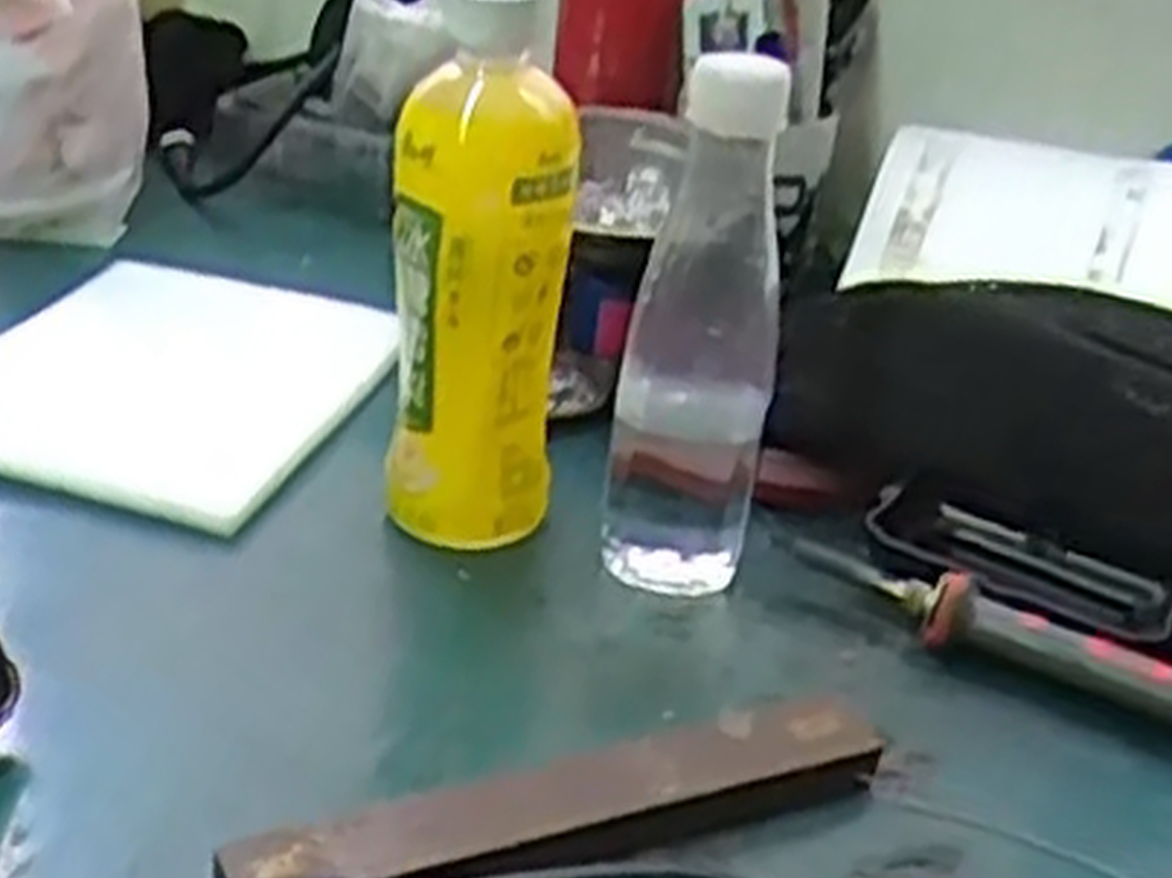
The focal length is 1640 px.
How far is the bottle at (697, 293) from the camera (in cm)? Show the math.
Endpoints: (756, 52), (656, 595)
Actual size ~ 19.8 cm
Apparent size = sqrt((756 - 656)**2 + (595 - 52)**2) = 552 px
Distance from the camera = focal length * actual size / apparent size = 1640 * 19.8 / 552 = 58.8 cm
